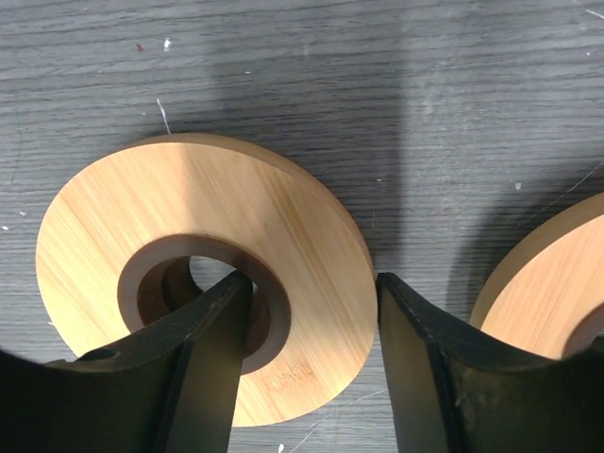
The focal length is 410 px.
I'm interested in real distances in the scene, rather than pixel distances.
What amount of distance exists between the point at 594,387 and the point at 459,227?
0.12 metres

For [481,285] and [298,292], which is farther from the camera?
[481,285]

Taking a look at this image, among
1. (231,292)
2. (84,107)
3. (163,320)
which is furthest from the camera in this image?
(84,107)

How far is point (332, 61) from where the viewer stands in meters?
0.13

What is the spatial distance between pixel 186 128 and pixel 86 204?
0.04 meters

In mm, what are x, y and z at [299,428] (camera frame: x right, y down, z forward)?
(-1, 102, 203)

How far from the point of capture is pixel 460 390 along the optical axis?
0.06 meters

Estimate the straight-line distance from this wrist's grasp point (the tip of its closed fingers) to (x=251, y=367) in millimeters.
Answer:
38

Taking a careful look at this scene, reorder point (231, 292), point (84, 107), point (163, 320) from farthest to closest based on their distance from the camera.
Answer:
point (84, 107)
point (231, 292)
point (163, 320)

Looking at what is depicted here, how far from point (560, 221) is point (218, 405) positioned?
0.11 meters

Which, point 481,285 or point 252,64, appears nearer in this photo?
point 252,64

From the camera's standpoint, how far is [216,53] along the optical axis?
0.13 meters

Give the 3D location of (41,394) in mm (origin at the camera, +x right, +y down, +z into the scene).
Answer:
(-27, 17, 42)

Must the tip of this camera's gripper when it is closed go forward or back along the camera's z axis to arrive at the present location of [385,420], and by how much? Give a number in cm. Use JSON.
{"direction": "forward", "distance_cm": 4.5}

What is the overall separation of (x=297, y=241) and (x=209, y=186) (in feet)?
0.10

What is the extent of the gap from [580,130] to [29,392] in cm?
15.2

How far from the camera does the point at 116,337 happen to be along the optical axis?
15.3 cm

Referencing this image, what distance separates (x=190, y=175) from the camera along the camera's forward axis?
0.401ft

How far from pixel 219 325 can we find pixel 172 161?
51 mm

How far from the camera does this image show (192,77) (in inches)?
5.28

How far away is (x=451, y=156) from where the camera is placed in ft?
0.44

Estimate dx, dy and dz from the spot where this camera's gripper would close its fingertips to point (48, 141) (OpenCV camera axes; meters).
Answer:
(-0.094, -0.051, 0.000)

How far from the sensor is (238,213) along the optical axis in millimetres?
126

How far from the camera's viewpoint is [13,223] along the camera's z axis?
16.7cm

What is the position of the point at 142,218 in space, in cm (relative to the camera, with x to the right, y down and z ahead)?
(-5.0, -0.2, 13.0)

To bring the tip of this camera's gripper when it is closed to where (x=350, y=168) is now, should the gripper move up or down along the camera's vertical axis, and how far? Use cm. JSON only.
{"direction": "up", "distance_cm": 4.0}
